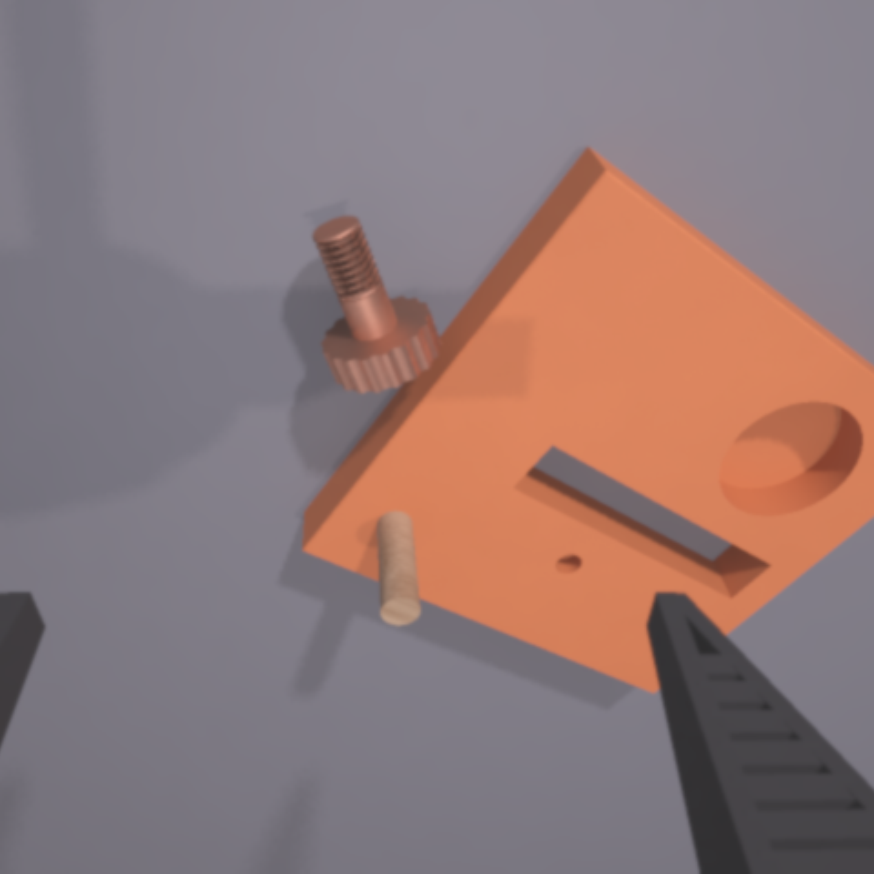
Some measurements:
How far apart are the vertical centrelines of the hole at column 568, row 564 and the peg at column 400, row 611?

5.8 centimetres.

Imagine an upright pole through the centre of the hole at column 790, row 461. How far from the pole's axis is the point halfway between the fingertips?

13.7 centimetres.

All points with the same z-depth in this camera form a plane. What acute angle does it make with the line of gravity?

53°.

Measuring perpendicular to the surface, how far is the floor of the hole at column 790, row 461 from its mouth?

1.3 centimetres.

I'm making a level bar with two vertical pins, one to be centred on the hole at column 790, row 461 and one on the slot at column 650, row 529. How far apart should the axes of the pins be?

4.6 centimetres.

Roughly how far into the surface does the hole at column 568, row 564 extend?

0.7 centimetres.

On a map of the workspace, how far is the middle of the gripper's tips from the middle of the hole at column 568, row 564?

11.0 centimetres.

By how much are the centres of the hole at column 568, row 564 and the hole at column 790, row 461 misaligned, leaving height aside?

7.3 centimetres.

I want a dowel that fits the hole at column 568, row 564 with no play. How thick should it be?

0.8 centimetres.

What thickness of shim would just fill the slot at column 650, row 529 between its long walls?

1.8 centimetres.

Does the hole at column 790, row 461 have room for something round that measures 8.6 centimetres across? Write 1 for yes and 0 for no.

0

